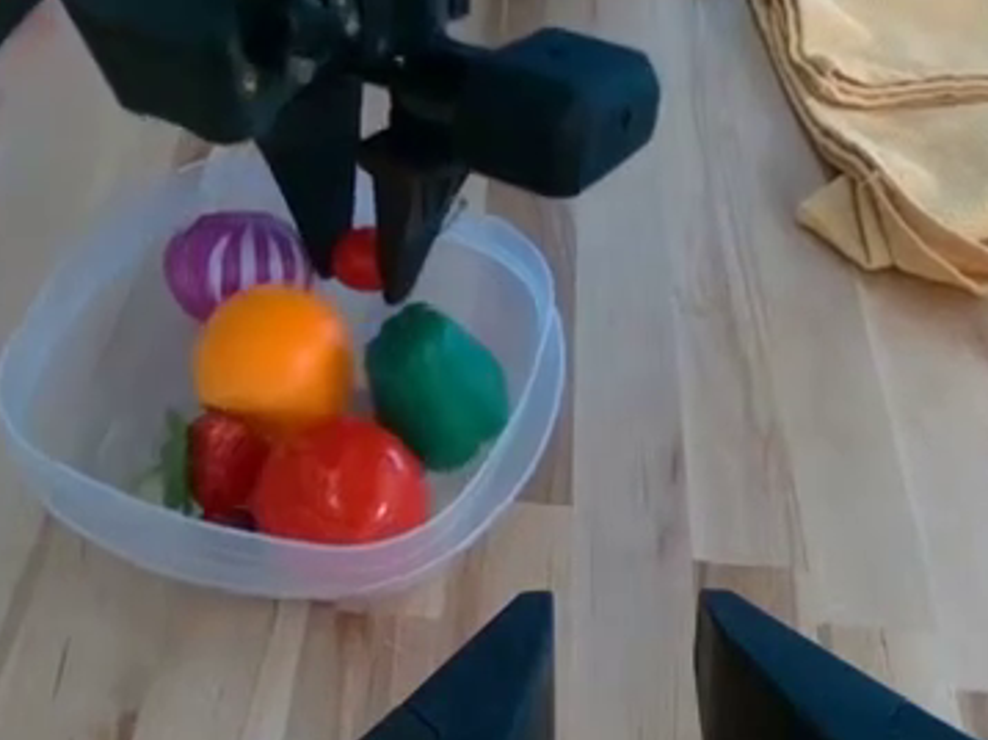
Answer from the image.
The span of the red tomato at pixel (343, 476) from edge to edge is 2.0 in.
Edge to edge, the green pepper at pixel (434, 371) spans 2.0 in.
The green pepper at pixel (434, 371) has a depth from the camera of 11.4 in.
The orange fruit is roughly 1.9 in across.
